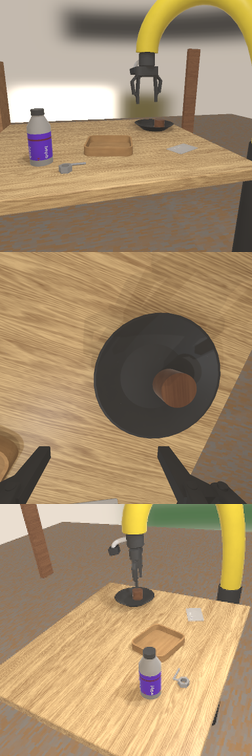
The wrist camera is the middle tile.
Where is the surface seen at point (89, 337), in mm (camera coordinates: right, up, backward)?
(-49, 53, -203)

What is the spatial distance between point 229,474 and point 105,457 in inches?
61.65

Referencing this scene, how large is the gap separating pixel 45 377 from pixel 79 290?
11.9 centimetres

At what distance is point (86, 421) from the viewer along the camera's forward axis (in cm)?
22.6

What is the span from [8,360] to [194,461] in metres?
0.31

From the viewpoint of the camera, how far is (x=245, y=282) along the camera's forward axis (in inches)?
8.57

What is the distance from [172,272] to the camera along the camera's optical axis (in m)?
0.20

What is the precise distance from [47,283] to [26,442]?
8.50 inches

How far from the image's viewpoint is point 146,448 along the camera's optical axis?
0.25 metres

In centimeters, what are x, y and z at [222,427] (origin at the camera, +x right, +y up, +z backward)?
(71.3, -36.8, -127.2)

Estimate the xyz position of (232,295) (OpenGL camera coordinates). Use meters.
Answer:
(0.135, 0.106, -0.219)

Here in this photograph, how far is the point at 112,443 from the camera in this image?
23.8 cm

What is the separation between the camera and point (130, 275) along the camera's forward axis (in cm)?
19.6

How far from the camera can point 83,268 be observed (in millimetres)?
187

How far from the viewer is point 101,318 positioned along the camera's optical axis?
20.1 centimetres

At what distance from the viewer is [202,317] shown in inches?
8.62

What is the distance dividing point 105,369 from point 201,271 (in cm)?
17.0
